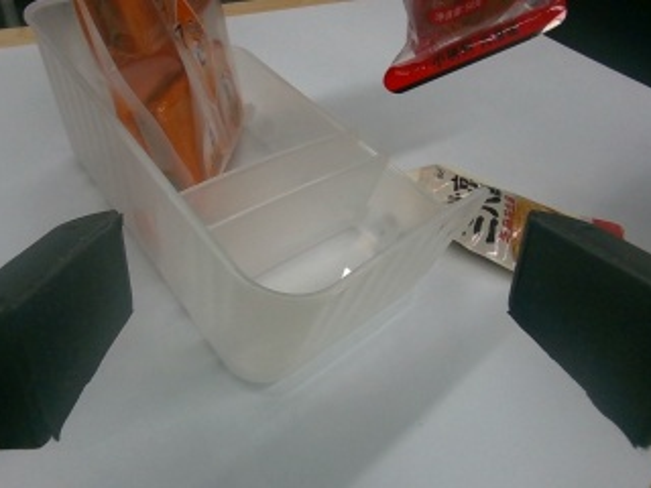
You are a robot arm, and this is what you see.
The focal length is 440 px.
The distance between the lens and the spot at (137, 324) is 8in.
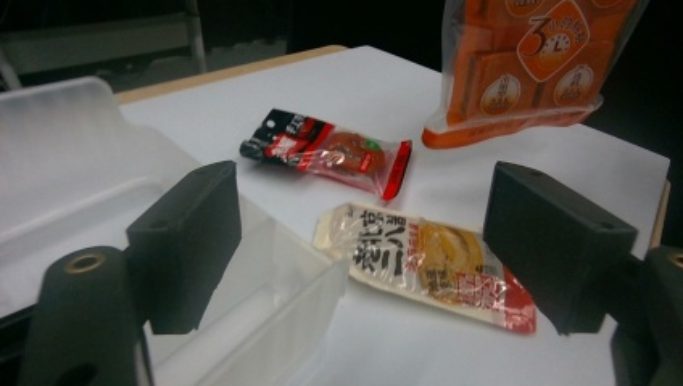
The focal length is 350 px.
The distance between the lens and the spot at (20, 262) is 9in.
